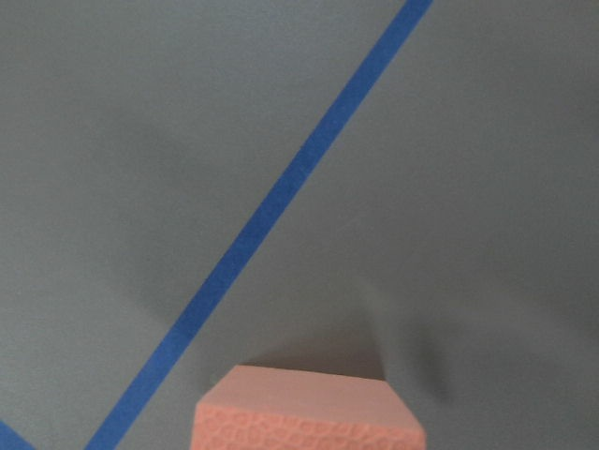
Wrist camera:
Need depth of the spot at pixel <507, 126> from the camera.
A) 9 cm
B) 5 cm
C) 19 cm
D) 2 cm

C

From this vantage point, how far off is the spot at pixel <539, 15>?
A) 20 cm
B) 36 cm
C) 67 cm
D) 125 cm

A

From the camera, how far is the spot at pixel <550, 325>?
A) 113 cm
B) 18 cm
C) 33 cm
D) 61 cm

B

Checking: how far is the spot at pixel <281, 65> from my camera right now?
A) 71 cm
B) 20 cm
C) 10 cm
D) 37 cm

B

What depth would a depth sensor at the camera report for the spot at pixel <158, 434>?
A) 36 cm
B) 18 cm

B

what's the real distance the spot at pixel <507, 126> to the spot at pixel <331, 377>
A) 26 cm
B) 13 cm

B

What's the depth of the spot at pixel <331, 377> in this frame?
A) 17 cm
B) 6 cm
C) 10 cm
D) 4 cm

A

